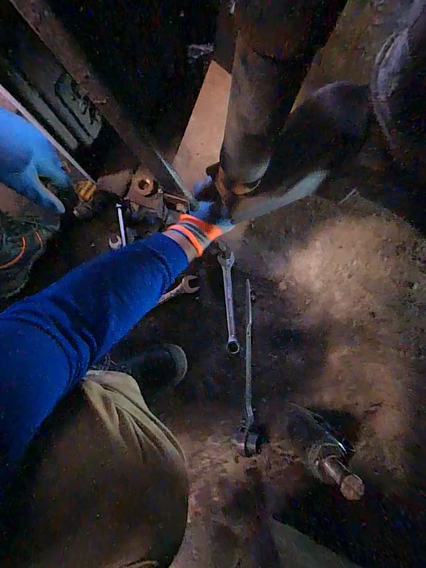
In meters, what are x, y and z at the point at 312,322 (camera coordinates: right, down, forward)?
(0.237, 0.091, 0.645)

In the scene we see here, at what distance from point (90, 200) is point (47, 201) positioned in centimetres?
28.7

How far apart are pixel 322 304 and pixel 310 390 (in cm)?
20.0

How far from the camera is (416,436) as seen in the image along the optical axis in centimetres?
58.3

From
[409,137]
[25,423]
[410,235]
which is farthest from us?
[410,235]

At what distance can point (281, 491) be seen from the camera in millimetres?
553

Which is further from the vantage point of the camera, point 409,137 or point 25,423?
point 409,137

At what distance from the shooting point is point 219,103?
2.364 ft

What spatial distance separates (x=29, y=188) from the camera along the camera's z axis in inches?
13.48

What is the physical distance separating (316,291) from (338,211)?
20.5 centimetres

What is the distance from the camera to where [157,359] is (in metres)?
0.587

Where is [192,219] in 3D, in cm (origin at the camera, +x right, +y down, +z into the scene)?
(-3.2, -10.3, 43.8)

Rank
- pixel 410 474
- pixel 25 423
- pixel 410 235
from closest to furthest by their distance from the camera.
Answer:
pixel 25 423 < pixel 410 474 < pixel 410 235

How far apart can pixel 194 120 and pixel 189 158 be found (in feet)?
0.331

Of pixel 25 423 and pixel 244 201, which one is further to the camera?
pixel 244 201

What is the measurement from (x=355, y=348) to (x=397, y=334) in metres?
0.105

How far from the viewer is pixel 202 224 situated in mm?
434

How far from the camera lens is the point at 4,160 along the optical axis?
319 millimetres

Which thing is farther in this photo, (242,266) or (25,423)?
(242,266)

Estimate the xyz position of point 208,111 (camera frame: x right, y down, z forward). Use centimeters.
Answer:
(-1.2, -45.0, 70.7)

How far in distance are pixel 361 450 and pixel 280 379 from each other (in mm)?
216

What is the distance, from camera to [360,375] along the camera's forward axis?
62.7cm

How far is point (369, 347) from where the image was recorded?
2.097 ft
